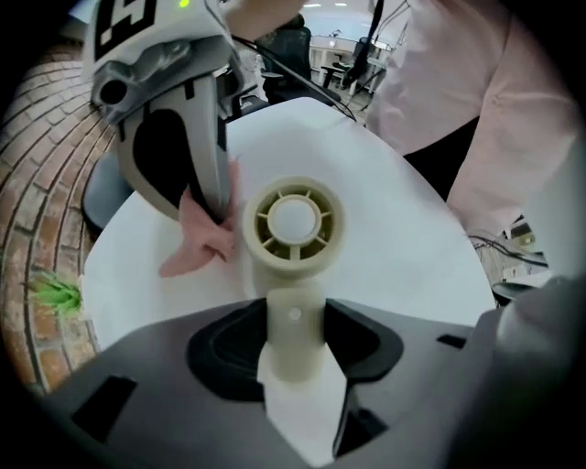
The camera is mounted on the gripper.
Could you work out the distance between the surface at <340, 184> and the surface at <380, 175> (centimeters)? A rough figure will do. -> 7 cm
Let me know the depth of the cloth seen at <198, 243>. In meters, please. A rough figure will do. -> 0.08 m
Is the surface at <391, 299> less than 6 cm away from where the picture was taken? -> No
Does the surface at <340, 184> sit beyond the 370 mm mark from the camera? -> No
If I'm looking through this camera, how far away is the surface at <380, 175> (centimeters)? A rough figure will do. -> 16 cm
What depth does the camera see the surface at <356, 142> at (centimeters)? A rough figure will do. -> 18 cm
